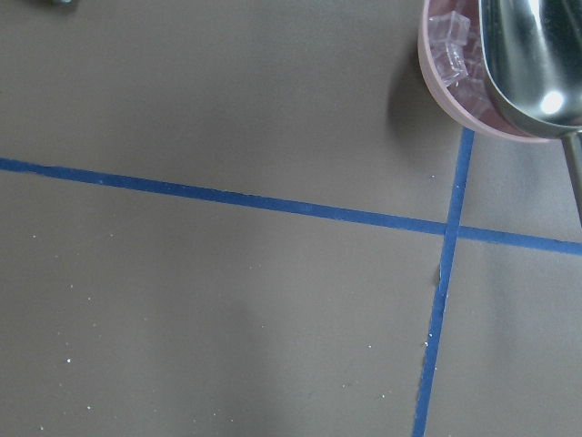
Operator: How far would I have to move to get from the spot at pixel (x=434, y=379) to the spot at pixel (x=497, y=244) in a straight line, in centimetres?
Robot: approx 12.2 centimetres
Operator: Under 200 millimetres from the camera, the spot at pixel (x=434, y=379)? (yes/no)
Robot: No
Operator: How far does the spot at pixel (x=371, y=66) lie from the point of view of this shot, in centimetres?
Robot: Maybe 33.8 centimetres.
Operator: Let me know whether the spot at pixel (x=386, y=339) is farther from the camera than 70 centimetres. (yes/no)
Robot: No
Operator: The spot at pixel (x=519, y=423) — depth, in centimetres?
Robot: The spot at pixel (x=519, y=423) sits about 34.8 centimetres away.
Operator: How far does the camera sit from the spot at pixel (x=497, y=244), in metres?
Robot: Close to 0.343 metres.
